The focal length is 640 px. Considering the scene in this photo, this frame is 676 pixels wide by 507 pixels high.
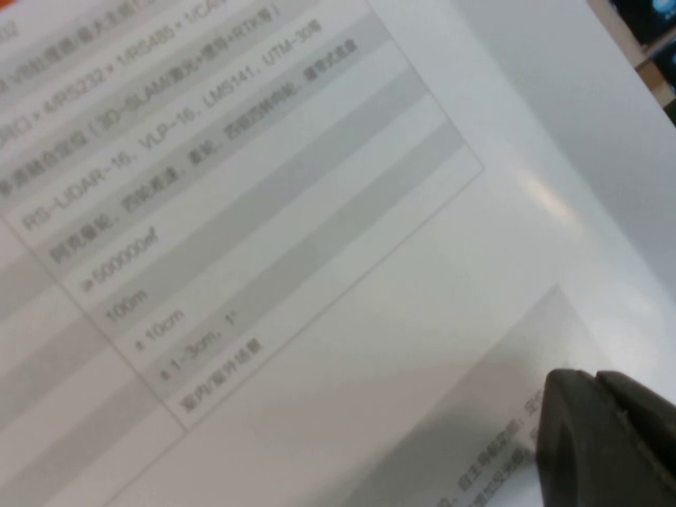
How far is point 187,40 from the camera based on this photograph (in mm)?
124

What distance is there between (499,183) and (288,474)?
76 mm

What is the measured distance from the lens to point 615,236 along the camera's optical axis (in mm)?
150

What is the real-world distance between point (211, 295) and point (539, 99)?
0.287 ft

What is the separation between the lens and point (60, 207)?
0.367 ft

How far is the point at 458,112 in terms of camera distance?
0.464 feet

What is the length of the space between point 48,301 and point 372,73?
78 millimetres

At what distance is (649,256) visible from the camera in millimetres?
150

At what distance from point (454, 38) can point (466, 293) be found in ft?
0.190

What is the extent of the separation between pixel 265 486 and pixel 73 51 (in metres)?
0.086

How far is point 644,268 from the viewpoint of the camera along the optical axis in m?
0.150

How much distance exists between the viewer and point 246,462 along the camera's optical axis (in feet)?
0.376

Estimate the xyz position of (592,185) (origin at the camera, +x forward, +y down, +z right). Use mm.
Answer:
(150, -18, 60)

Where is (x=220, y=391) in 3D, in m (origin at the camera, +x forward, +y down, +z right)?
(0.115, 0.023, -0.021)

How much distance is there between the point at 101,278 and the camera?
112 millimetres

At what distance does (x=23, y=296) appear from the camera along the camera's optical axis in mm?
108

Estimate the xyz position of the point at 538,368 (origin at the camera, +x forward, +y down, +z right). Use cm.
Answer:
(13.7, 2.3, 4.4)

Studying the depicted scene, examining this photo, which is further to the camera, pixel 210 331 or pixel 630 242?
pixel 630 242

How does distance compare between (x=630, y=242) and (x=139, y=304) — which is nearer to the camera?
(x=139, y=304)
